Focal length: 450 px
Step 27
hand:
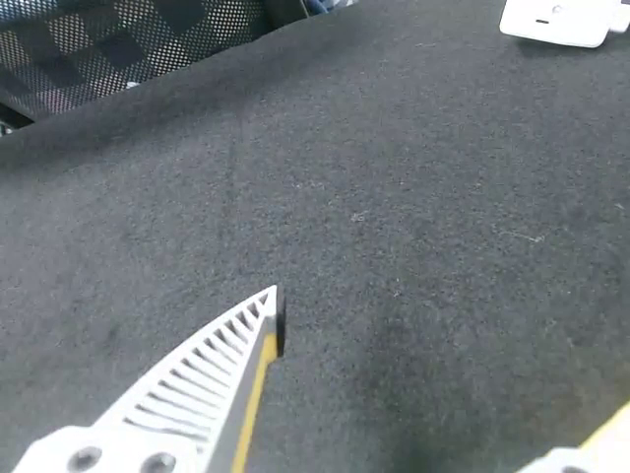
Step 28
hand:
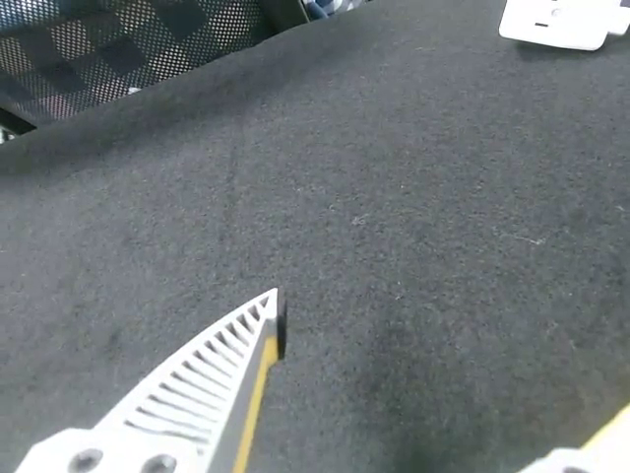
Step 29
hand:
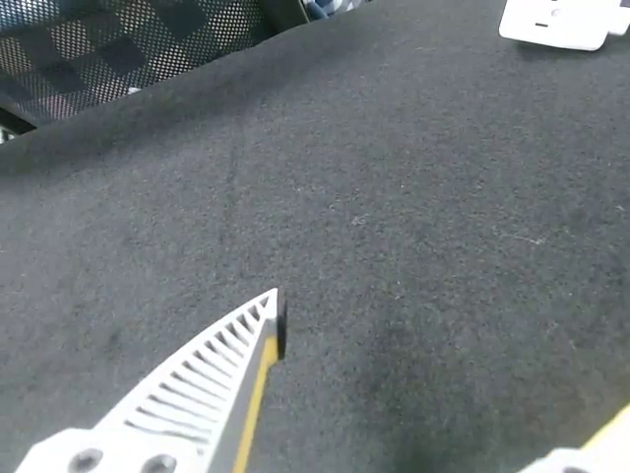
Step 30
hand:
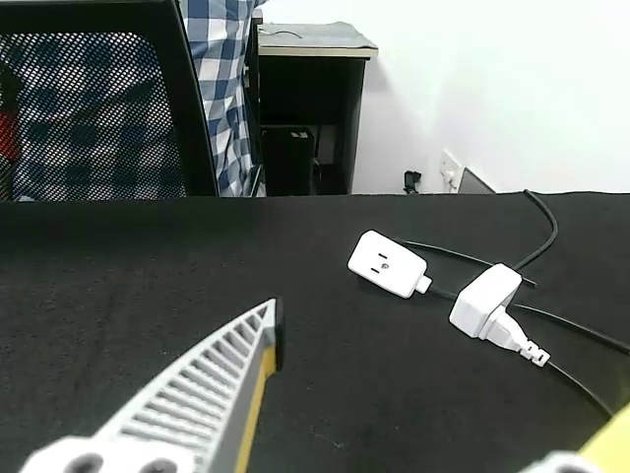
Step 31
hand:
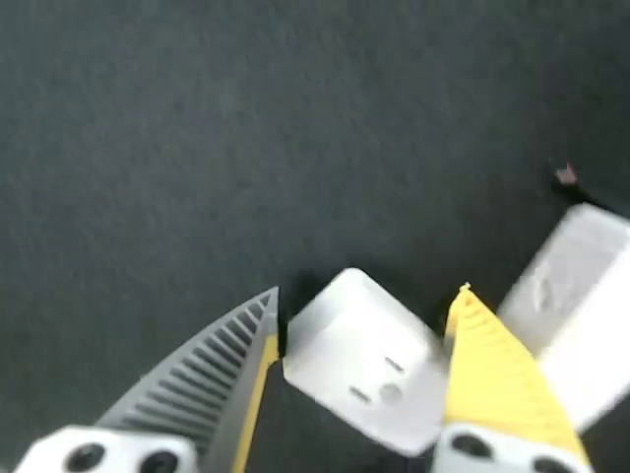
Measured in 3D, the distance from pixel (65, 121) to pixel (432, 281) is four inches.
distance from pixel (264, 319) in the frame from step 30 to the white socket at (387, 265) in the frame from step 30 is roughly seven inches
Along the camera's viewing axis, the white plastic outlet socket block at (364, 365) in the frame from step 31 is five inches out.
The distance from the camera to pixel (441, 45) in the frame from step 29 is eleven inches.
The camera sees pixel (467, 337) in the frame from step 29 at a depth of six inches.
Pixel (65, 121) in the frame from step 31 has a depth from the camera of five inches.
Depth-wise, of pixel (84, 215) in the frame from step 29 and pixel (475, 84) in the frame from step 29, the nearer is pixel (475, 84) in the frame from step 29.
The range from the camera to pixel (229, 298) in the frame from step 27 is eight inches.
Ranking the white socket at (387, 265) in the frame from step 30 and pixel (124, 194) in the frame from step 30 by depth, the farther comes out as pixel (124, 194) in the frame from step 30.
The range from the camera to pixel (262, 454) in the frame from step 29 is six inches.
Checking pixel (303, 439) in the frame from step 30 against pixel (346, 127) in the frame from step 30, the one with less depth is pixel (303, 439) in the frame from step 30.
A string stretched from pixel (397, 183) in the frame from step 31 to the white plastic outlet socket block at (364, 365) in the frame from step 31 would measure two inches.
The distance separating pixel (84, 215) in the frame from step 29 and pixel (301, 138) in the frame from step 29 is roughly six inches.
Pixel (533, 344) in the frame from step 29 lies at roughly six inches from the camera.
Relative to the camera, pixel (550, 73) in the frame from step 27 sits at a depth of nine inches.
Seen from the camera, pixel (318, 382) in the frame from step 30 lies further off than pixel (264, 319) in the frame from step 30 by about four inches.
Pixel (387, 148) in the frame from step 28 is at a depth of nine inches.
